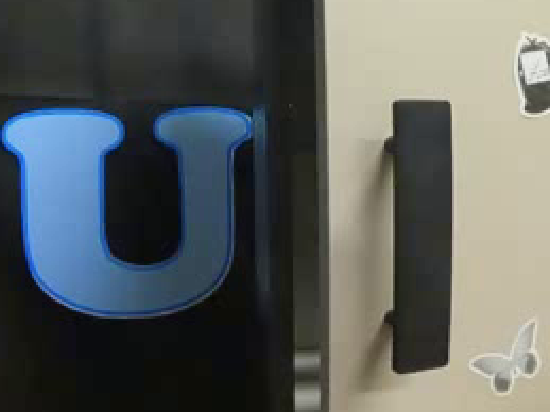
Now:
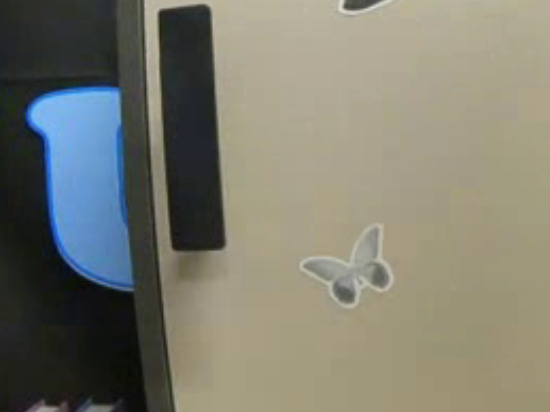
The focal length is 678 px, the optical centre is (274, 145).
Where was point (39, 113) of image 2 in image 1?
[15, 133]
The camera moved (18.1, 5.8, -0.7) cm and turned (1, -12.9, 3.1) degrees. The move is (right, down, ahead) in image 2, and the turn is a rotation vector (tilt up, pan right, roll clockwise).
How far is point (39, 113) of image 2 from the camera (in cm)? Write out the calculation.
Match in image 1: (15, 133)
Lens distortion: too large to triangulate
Estimated depth ≈ 86.4 cm
